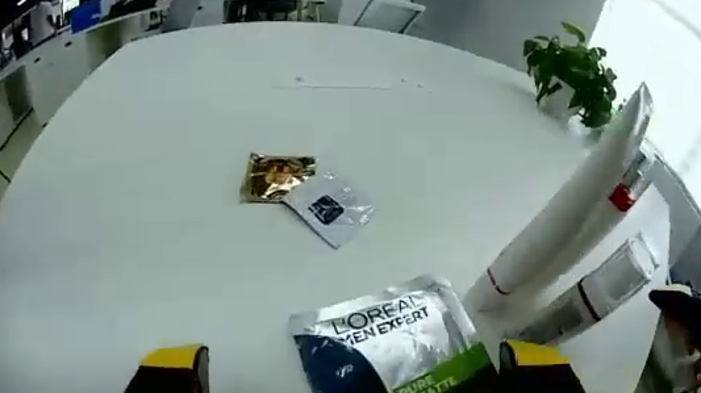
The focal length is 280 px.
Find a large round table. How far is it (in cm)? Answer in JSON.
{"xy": [125, 170], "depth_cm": 20.9}
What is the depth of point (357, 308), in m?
0.176
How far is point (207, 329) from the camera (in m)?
0.145
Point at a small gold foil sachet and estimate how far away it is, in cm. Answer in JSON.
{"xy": [275, 176], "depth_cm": 23.9}
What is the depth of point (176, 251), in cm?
17.3
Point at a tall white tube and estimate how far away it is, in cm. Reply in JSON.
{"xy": [566, 216], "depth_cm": 11.5}
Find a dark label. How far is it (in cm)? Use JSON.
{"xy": [330, 210], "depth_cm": 22.7}
